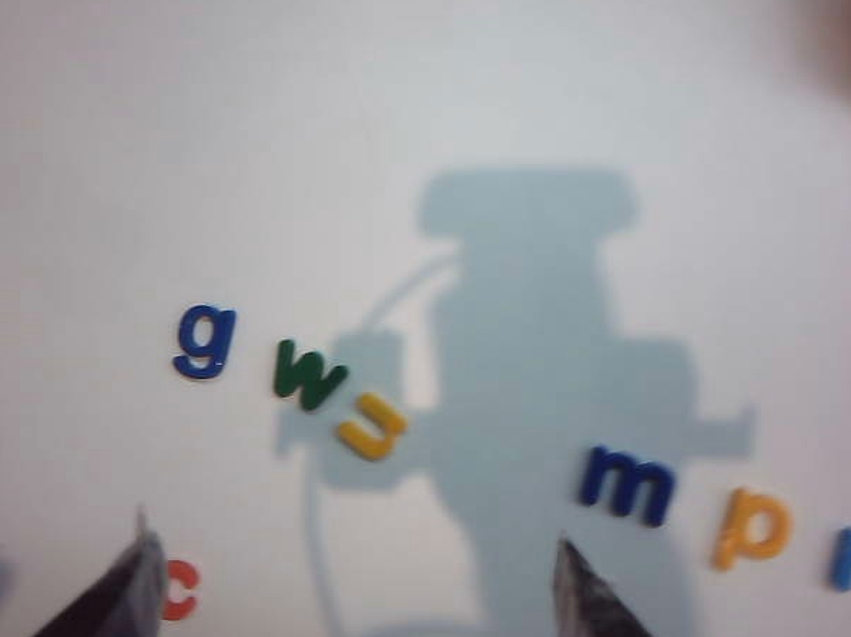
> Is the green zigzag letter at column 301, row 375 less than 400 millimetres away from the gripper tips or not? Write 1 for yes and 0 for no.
1
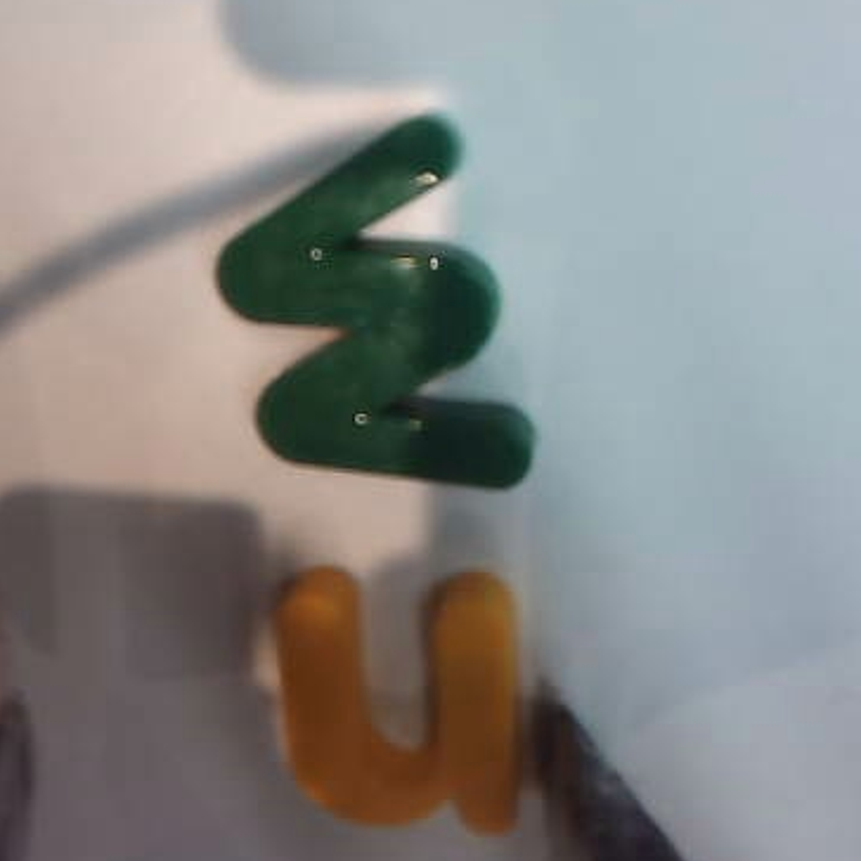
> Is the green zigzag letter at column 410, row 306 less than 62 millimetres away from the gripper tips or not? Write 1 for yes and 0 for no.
1
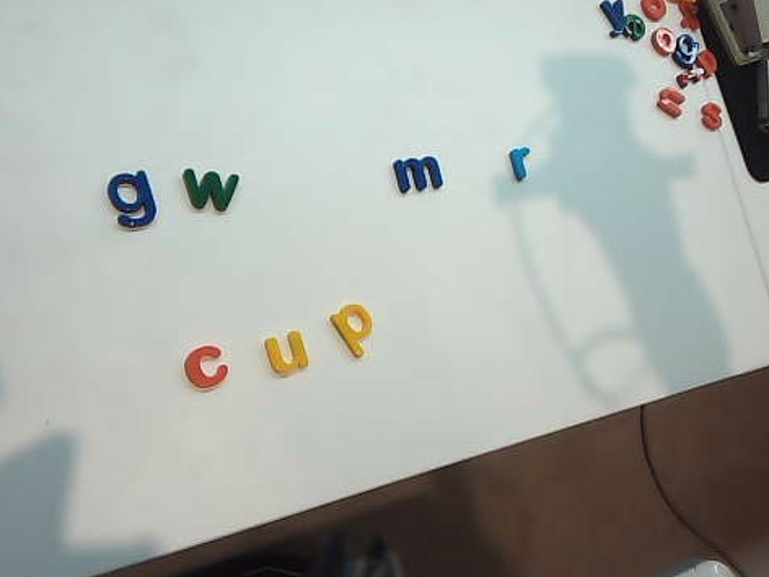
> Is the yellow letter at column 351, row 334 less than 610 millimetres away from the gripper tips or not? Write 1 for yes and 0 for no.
1
